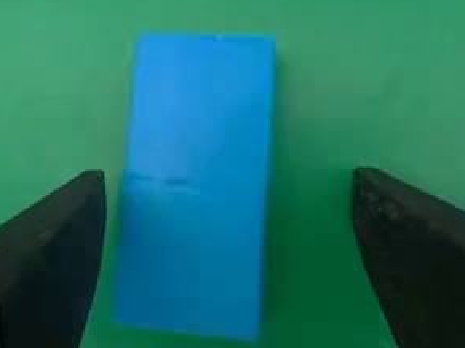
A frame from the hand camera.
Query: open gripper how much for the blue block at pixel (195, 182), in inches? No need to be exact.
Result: 1
